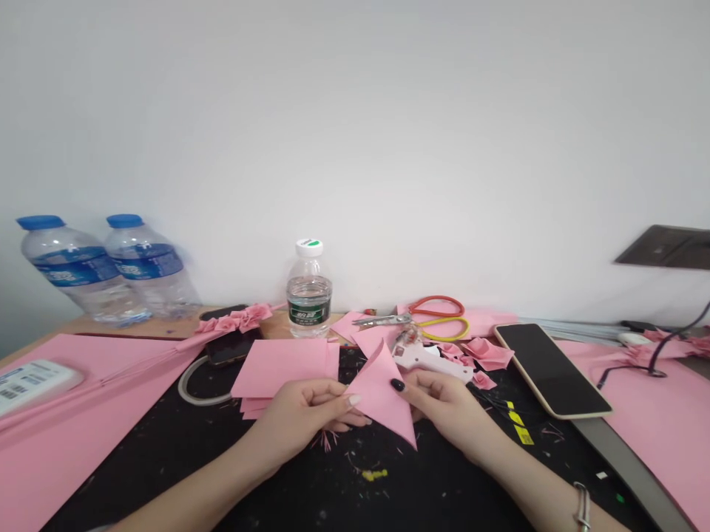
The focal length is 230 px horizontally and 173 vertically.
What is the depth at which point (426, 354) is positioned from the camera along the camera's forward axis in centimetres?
33.1

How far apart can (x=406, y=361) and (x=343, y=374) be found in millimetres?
93

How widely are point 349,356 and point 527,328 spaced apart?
12.15 inches

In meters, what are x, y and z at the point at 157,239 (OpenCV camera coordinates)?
(-0.291, -0.053, 0.368)

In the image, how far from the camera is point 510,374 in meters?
0.339

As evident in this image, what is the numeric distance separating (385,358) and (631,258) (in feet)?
1.466

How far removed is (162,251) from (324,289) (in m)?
0.239

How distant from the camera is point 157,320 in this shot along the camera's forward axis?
1.361ft

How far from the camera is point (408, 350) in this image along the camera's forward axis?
0.341 m

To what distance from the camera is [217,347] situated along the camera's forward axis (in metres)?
0.378

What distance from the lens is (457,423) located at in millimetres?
213

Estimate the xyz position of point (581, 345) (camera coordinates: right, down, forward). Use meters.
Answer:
(0.404, 0.188, 0.386)

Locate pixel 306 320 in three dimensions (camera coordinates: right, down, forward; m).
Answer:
(-0.069, 0.105, 0.343)

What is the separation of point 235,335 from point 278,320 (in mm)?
77

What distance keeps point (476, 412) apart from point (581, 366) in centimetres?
26.7

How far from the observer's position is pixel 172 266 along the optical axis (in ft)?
1.183

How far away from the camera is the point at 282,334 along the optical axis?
41.1 centimetres

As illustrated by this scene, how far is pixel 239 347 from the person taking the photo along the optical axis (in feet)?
1.278
